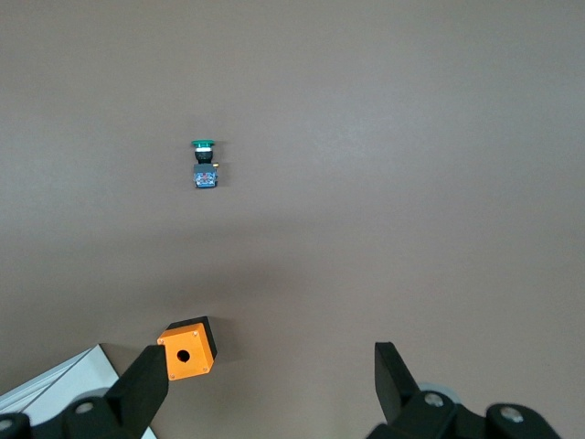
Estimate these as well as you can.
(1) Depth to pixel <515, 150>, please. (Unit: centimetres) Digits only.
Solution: 60.1
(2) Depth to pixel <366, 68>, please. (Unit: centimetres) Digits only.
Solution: 58.7
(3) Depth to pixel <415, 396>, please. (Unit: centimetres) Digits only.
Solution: 11.0
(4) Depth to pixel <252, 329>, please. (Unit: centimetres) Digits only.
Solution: 64.8
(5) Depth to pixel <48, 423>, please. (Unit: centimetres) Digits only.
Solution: 10.6
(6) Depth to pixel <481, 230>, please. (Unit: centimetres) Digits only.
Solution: 62.0
